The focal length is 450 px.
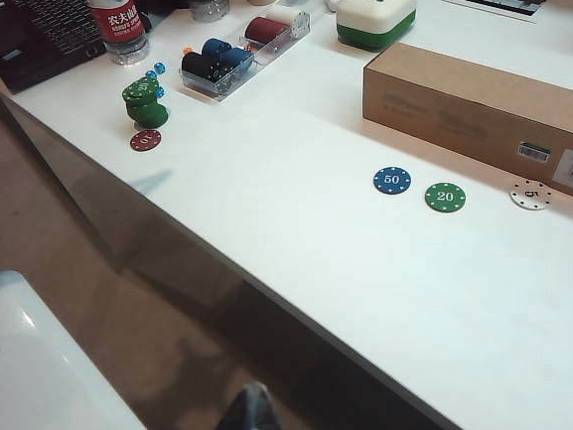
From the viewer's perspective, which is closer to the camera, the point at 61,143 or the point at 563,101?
the point at 563,101

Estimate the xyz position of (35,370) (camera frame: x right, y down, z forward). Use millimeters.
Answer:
(-215, 133, 392)

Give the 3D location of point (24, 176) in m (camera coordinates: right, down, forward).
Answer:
(-0.986, -0.146, 1.731)

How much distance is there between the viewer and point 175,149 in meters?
0.558

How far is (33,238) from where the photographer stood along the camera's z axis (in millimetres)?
1509

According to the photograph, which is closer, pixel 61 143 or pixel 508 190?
pixel 508 190

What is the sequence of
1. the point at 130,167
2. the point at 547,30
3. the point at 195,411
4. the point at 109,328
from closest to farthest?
the point at 130,167 < the point at 547,30 < the point at 195,411 < the point at 109,328

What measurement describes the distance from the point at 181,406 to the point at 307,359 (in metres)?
0.314

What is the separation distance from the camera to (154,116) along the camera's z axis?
1.894 ft

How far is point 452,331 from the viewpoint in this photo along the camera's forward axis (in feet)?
1.184

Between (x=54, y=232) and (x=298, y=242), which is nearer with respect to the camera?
(x=298, y=242)

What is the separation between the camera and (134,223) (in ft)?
4.851

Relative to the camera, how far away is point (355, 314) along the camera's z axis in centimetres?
38.2

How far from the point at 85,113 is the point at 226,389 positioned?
721 mm

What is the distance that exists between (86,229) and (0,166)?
1.989 feet

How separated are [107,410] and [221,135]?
0.331 meters

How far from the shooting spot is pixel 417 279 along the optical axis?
395 millimetres

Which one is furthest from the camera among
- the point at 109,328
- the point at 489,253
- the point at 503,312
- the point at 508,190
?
the point at 109,328

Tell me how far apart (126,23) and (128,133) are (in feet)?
0.624

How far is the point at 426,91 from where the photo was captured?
46.6 cm

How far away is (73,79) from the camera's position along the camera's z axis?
0.701 meters

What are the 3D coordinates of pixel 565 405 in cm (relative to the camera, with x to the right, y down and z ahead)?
(19.6, 13.4, 31.4)

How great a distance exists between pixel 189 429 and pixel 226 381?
129 millimetres
